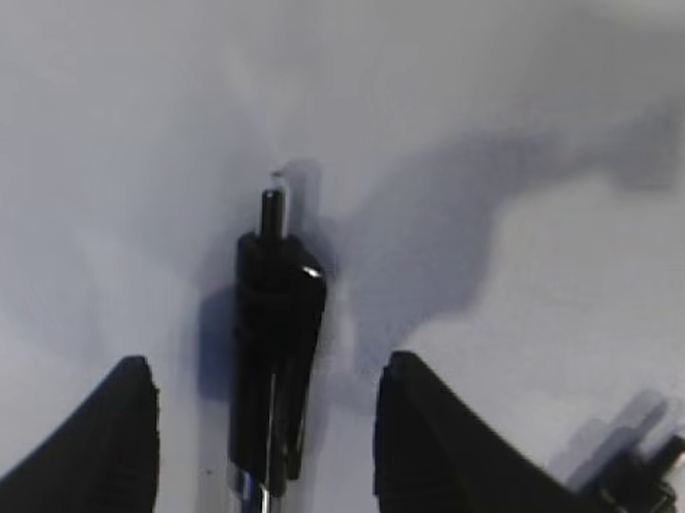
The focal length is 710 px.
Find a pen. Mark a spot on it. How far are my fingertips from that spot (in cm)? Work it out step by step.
Where the fingertips would meet: pixel (262, 375), depth ≈ 12.1 cm
Pen: pixel (281, 286), depth ≈ 12.1 cm
Forward = object depth − fingertip depth = 12.1 − 12.1 = 0.0 cm
Right of the fingertips ≈ 0.3 cm
Down from the fingertips ≈ -1.5 cm
Straight-line distance = √(forward² + right² + down²) = √(0.0² + 0.3² + (-1.5)²) = 1.5 cm
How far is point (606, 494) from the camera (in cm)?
13.8
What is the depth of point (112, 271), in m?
0.130
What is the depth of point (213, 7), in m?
0.116
